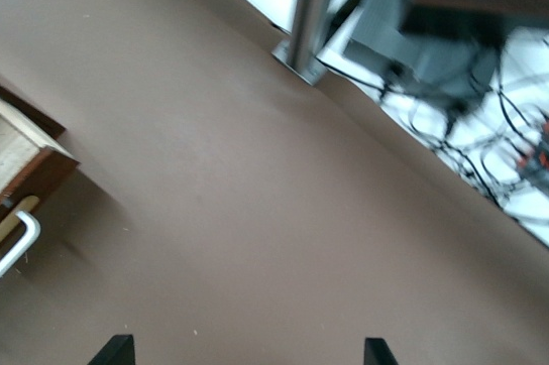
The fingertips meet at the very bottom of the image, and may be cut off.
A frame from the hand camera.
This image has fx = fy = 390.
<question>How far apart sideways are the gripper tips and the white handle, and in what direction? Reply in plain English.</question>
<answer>297 millimetres left, approximately.</answer>
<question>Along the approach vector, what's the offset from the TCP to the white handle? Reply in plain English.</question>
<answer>Estimated 329 millimetres.</answer>
